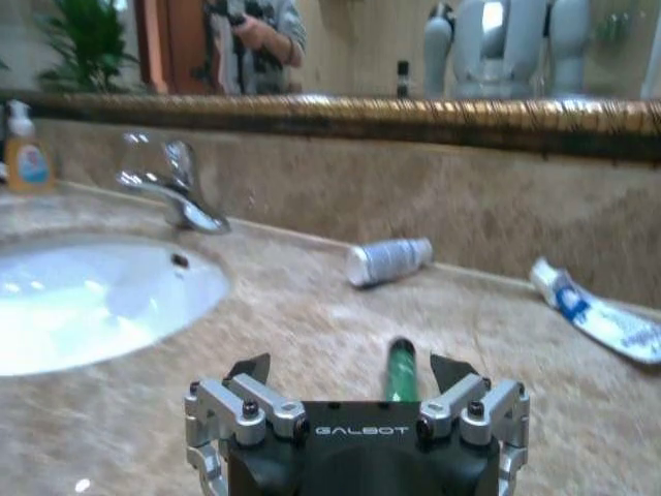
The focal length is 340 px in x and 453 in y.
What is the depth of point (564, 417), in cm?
25.3
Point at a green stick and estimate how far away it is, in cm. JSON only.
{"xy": [400, 369], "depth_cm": 26.0}
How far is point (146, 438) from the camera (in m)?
0.226
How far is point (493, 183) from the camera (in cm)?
45.4
